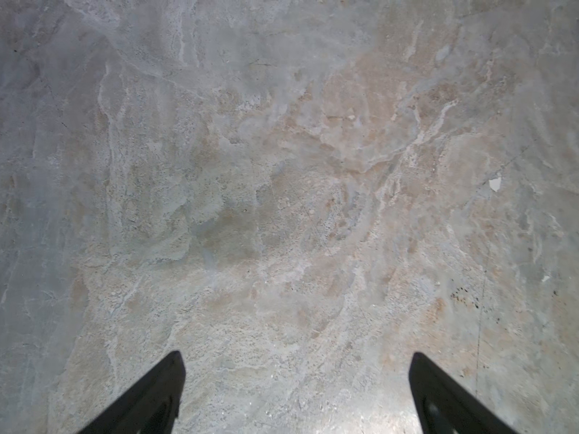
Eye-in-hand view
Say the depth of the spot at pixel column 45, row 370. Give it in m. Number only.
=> 0.203
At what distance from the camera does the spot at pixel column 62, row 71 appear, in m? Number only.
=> 0.271
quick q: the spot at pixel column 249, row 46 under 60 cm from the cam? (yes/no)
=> Yes.
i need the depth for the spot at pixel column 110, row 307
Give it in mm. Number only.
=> 219
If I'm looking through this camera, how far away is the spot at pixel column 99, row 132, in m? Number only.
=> 0.258
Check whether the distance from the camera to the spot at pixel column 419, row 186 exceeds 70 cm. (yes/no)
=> No.
